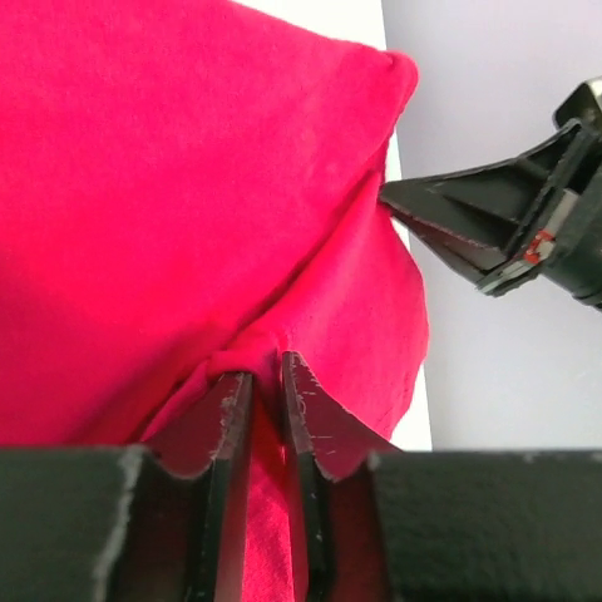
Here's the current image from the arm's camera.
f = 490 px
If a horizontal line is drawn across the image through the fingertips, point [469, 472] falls below it.
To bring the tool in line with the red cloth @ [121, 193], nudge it left.
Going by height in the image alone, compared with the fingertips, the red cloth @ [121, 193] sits higher.
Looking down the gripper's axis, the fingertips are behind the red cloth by 0.006 metres.
